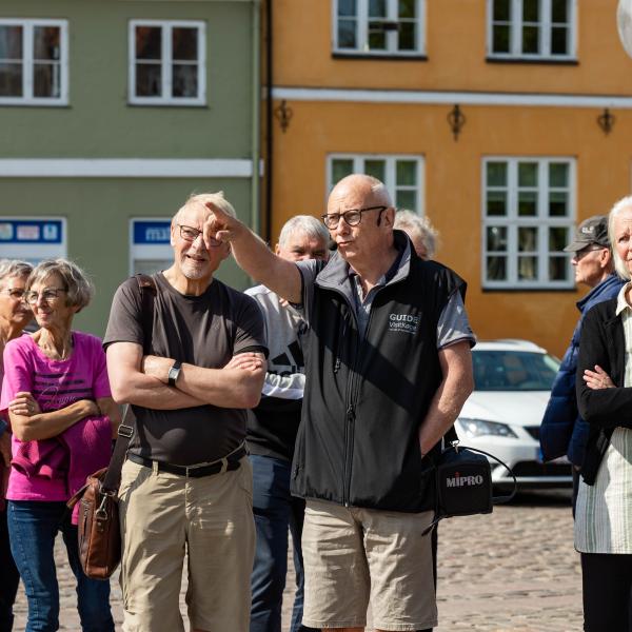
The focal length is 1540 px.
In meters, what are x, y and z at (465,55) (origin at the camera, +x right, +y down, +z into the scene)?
(2.42, -4.23, 24.94)

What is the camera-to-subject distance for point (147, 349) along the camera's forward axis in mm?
5492

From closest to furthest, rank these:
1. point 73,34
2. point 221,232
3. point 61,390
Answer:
point 221,232 < point 61,390 < point 73,34

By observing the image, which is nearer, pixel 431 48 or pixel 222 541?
pixel 222 541

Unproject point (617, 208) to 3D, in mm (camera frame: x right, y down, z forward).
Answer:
(1092, -391, 5562)

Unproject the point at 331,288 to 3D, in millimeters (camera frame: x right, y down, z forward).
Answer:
(53, -97, 5344)

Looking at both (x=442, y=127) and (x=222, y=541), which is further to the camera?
(x=442, y=127)

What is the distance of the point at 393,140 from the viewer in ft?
81.5

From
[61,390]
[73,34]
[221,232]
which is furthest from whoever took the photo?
[73,34]

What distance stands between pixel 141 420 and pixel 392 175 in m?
19.7

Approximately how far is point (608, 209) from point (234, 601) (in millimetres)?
20760

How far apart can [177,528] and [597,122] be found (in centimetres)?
2102

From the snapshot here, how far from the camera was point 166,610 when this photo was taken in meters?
5.44

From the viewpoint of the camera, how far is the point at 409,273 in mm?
5316

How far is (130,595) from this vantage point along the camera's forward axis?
5.44m

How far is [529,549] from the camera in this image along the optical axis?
37.0 ft

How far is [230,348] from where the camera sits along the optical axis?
5.54 m

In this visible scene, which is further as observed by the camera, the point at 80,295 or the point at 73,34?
the point at 73,34

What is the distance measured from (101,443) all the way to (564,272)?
1996cm

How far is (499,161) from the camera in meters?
25.2

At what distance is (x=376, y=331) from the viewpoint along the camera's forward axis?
208 inches

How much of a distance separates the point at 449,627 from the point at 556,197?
18056 millimetres

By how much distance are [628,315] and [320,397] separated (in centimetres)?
114
